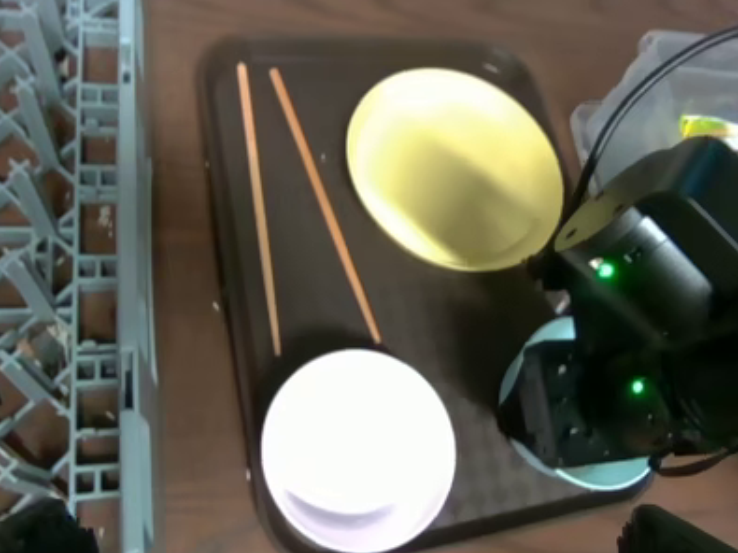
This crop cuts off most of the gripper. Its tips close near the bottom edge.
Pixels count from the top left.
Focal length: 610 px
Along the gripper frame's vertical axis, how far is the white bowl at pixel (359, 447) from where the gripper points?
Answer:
down 18.2 cm
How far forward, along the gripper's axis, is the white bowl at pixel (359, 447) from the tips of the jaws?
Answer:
25.5 cm
